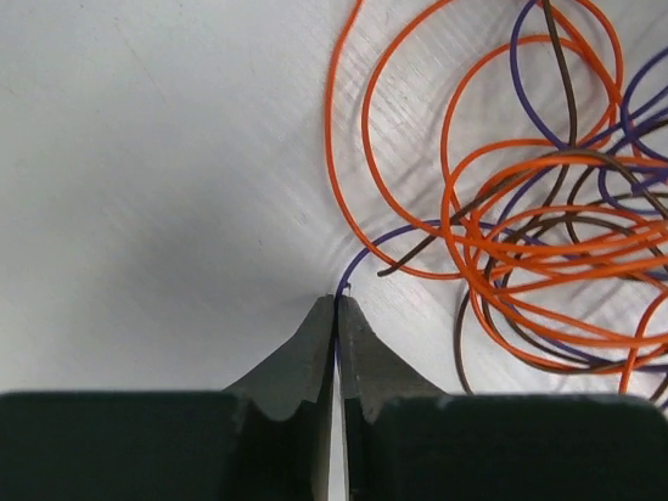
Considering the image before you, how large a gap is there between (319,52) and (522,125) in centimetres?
6.5

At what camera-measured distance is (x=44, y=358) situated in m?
0.150

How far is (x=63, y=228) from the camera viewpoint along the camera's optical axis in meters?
0.142

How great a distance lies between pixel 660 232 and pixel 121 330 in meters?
0.167

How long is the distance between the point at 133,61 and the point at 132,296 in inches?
2.71

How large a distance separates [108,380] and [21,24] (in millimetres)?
106

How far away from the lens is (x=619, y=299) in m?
0.159

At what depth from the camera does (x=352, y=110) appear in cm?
14.0

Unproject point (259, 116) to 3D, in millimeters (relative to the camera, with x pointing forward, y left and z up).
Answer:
(139, 21, 39)

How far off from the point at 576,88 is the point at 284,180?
9.3 cm

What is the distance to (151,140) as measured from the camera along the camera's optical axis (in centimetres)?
13.8

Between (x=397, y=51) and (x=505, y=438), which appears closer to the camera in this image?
(x=505, y=438)

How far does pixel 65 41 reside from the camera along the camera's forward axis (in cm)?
13.1

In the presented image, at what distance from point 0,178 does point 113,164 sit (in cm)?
3.2

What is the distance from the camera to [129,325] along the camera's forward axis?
150 mm

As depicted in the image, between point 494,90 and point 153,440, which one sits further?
point 494,90

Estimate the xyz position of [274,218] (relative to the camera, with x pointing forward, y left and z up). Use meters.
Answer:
(0.146, 0.018, 0.010)

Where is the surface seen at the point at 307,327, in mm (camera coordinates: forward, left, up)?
(116, 6, -19)

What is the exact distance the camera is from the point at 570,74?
14.3 centimetres

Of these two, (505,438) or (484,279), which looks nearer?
(505,438)

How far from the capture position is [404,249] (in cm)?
15.1
